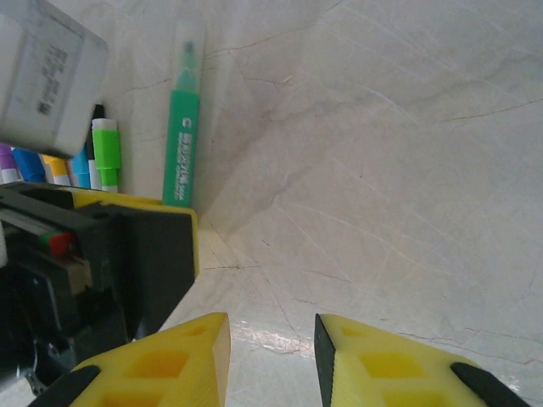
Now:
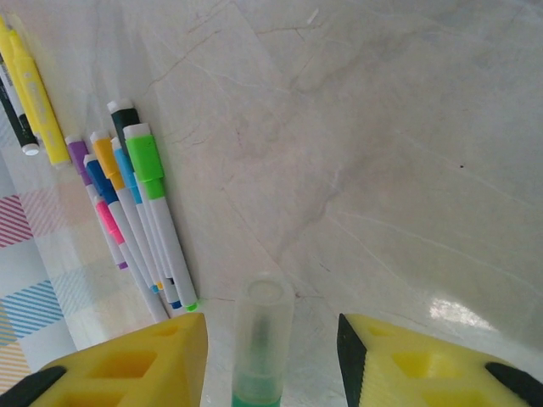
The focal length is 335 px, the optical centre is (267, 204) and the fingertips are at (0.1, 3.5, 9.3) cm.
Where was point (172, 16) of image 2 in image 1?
[171, 47]
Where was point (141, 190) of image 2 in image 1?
[93, 177]
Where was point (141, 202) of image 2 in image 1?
[89, 187]
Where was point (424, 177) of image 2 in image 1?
[340, 182]
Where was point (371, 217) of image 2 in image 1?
[305, 205]
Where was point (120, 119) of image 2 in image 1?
[91, 111]
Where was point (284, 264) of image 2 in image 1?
[231, 243]
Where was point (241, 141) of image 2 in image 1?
[213, 147]
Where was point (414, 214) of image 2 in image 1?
[332, 204]
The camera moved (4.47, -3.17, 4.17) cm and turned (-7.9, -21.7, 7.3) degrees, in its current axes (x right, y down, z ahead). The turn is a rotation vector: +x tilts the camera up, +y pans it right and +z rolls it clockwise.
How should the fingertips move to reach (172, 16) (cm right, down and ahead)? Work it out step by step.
Match in image 1: (171, 47)
Lens distortion: small
Without the rotation = (171, 47) rotated by (7.9, 21.7, -7.3) degrees = (276, 2)
Shift in x = 276 - 172 = 104 px
Pixels from centre = 276 - 267 = 9 px
Depth = (focal length * move right - pixels from centre * move ahead) / shift = (335 * 4.47 - 9 * 4.17) / 104 = (1497.45 - 37.53) / 104 = 1459.92 / 104 = 14.0 cm
Right of the camera = (x - centre x) * depth / focal length = (172 - 267) * 14.0 / 335 = -4.0 cm
Down from the camera = (y - centre y) * depth / focal length = (16 - 204) * 14.0 / 335 = -7.9 cm
Offset = (right, down, depth) - fingertips = (-4.0, -7.9, 14.0) - (0.1, 3.5, 9.3) = (-4.1, -11.4, 4.7) cm
Between the fingers? no
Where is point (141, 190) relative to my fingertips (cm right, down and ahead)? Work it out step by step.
Match in image 1: (93, 177)
Lens distortion: small
Without the rotation = (93, 177) rotated by (7.9, 21.7, -7.3) degrees = (227, 148)
Shift in x = 227 - 141 = 86 px
Pixels from centre = 227 - 267 = -40 px
Depth = (focal length * move right - pixels from centre * move ahead) / shift = (335 * 4.47 - (-40) * 4.17) / 86 = (1497.45 - (-166.8)) / 86 = 1664.25 / 86 = 19.4 cm
Right of the camera = (x - centre x) * depth / focal length = (141 - 267) * 19.4 / 335 = -7.3 cm
Down from the camera = (y - centre y) * depth / focal length = (190 - 204) * 19.4 / 335 = -0.8 cm
Offset = (right, down, depth) - fingertips = (-7.3, -0.8, 19.4) - (0.1, 3.5, 9.3) = (-7.4, -4.3, 10.1) cm
Between the fingers? no
